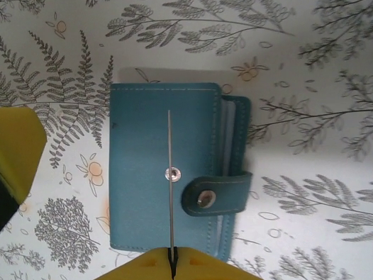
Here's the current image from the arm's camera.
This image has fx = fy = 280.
With respect to the gripper, is the card holder at [139, 199] located on the left or on the right?
Answer: Left.
What's the camera's distance to the card holder at [139, 199]? (in cm) Round it.
Answer: Around 17 cm.
